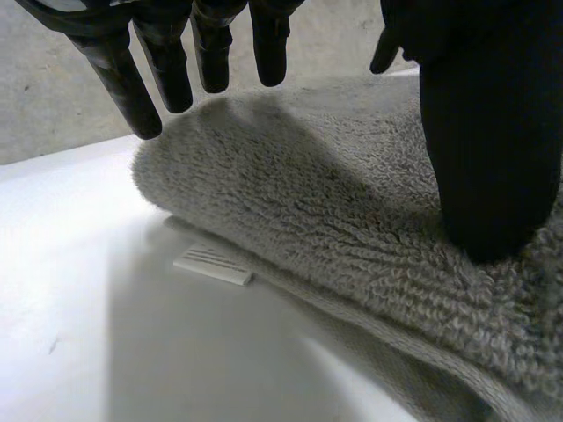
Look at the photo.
distance from camera to the spot at (103, 113)? Measure in cm. Return JSON. Answer: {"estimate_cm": 56.5}
Depth estimate for the spot at (3, 153), please. Measure in cm. Return JSON. Answer: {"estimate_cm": 52.6}
In this photo, does the spot at (64, 61) lie less than 30 cm from the point the shot was taken from? Return JSON. Answer: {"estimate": false}
